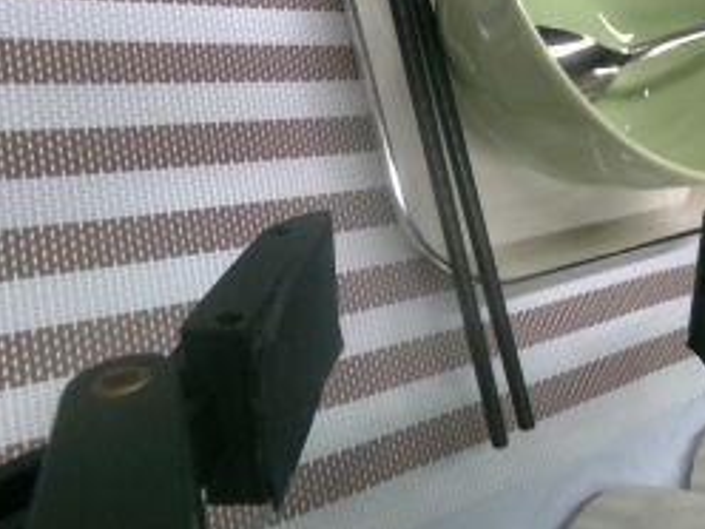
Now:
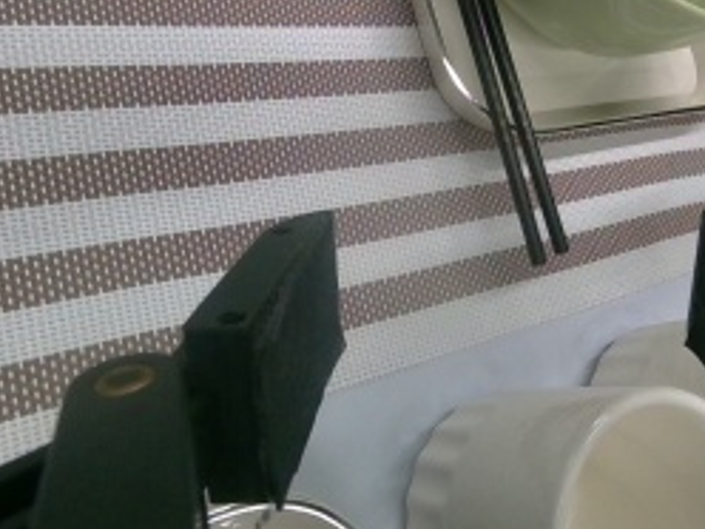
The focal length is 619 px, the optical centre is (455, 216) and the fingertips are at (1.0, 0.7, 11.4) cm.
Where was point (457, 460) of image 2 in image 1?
out of view
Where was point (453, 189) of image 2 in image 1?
[410, 340]
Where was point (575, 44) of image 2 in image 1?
[548, 170]
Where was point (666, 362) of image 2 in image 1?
out of view
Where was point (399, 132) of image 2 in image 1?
[351, 279]
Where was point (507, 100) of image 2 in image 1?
[471, 247]
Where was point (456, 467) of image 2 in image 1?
out of view
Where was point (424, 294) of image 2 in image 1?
[371, 470]
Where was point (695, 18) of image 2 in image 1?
[675, 175]
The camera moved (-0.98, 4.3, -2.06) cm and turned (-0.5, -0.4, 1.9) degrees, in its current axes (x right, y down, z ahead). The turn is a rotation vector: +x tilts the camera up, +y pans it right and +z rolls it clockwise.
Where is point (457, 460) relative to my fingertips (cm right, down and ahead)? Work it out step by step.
Same point in image 1: out of view, so can't triangulate
Depth ≈ 14.7 cm
Right of the camera = (x - centre x) × depth / focal length = (457 - 455) × 14.7 / 619 = 0.0 cm
Down from the camera = (y - centre y) × depth / focal length = (460 - 216) × 14.7 / 619 = 5.8 cm
From the fingertips = (right, down, depth) - fingertips = (0.0, 5.8, 14.7) - (1.0, 0.7, 11.4) = (-1.0, 5.1, 3.3) cm
Between the fingers? no
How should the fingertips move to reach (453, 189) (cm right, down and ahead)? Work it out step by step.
Same point in image 1: (410, 340)
Lens distortion: small
Corrected for the turn = (410, 340) rotated by (0.5, 0.4, -1.9) degrees = (418, 336)
Parallax in y = 336 - 189 = 147 px
Pixels from centre = 336 - 216 = 120 px
Depth = (focal length × move down - pixels from centre × move ahead) / parallax = (619 × 4.3 - 120 × (-2.06)) / 147 = (2661.7 - (-247.2)) / 147 = 2908.9 / 147 = 19.8 cm
Right of the camera = (x - centre x) × depth / focal length = (453 - 455) × 19.8 / 619 = -0.1 cm
Down from the camera = (y - centre y) × depth / focal length = (189 - 216) × 19.8 / 619 = -0.9 cm
From the fingertips = (right, down, depth) - fingertips = (-0.1, -0.9, 19.8) - (1.0, 0.7, 11.4) = (-1.1, -1.6, 8.4) cm
Between the fingers? no
